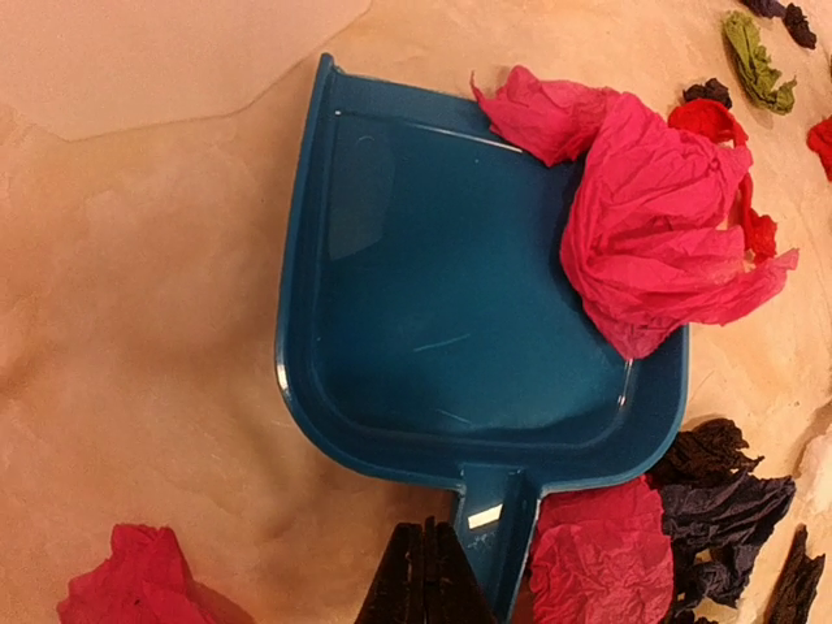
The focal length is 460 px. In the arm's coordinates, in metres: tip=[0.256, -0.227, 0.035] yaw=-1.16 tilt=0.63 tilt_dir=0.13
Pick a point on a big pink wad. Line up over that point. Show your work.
Big pink wad: at (657, 228)
Going straight down, the gripper lands at: (403, 507)
Error right in the picture ≈ 0.073 m
Error up in the picture ≈ 0.076 m
Picture right, in the arm's axes = (cos(yaw), sin(yaw)) = (cos(-1.16), sin(-1.16)) = (0.399, -0.917)
Picture up, in the arm's axes = (-sin(yaw), cos(yaw)) = (0.917, 0.399)
Move = error right · picture right + error up · picture up = 0.073 · (0.399, -0.917) + 0.076 · (0.917, 0.399) = (0.099, -0.037) m
Target = tip + move = (0.256, -0.227) + (0.099, -0.037) = (0.355, -0.264) m
Distance to move = √(0.099² + (-0.037)²) = 0.106 m
Already lined up (within 0.02 m)? 0.106 ≥ 0.02, so no
